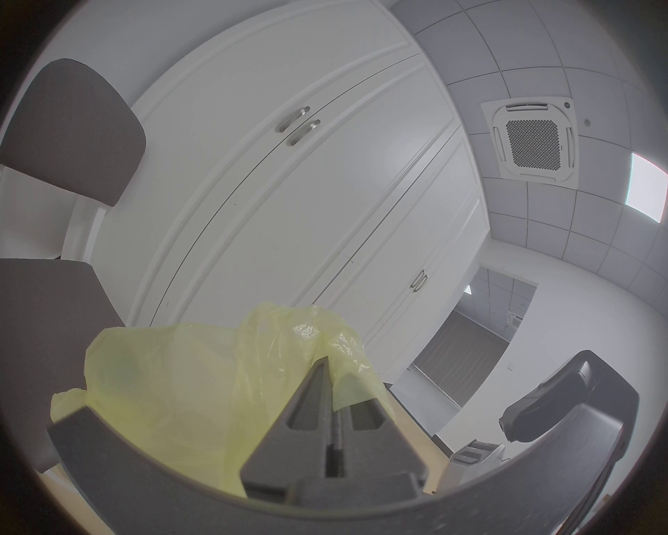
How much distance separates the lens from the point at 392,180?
57.1cm

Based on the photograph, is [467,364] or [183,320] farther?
[467,364]

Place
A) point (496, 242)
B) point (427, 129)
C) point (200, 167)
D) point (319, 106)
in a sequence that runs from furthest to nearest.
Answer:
point (496, 242) → point (427, 129) → point (319, 106) → point (200, 167)

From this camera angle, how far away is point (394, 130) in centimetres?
50.8

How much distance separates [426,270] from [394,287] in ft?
0.703

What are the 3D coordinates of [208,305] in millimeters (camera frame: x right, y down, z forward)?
(-361, 109, 452)

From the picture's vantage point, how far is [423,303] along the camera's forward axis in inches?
35.78

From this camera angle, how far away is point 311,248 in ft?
1.752

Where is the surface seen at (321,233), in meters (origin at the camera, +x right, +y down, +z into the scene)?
(-0.036, -0.105, 0.531)

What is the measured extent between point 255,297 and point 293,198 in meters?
0.304

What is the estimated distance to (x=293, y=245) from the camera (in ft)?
1.661

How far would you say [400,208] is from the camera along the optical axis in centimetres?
62.6

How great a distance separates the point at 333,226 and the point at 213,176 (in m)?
0.354

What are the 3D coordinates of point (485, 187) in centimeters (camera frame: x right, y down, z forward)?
(197.0, -104.3, 178.0)

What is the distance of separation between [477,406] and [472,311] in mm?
4443

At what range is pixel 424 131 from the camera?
0.557 m

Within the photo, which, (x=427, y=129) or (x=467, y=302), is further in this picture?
(x=467, y=302)

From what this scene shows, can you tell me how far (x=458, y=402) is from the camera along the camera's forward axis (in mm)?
4114

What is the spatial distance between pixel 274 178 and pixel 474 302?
6.015 m

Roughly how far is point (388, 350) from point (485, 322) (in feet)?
19.623

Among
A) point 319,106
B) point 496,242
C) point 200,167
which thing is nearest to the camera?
point 200,167

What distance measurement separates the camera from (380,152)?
51.8cm
